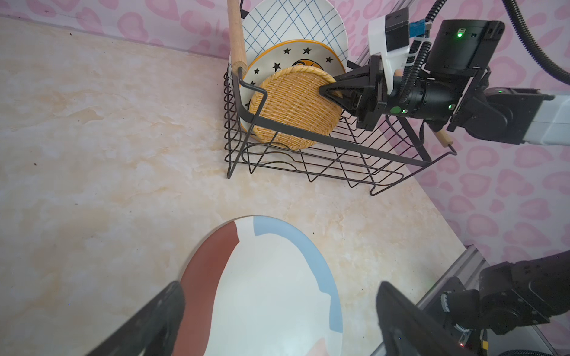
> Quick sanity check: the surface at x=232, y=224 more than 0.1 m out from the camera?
yes
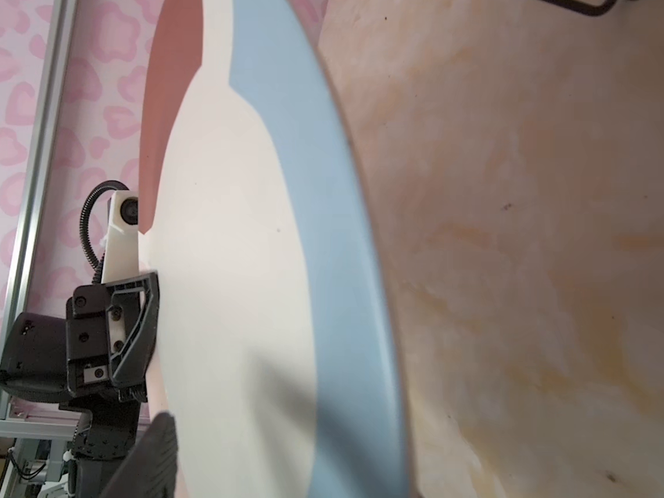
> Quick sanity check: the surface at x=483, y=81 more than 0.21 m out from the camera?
yes
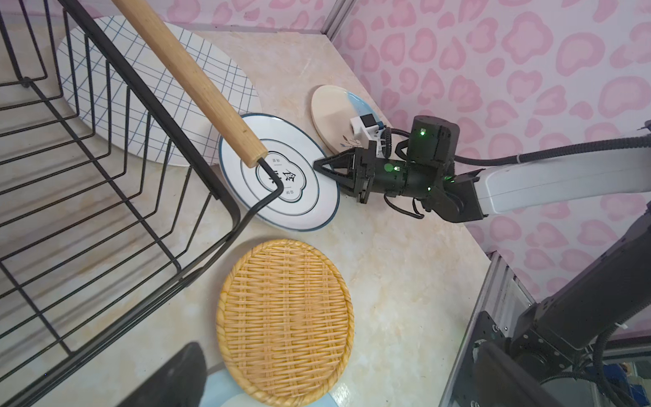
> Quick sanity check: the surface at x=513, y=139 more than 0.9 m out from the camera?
no
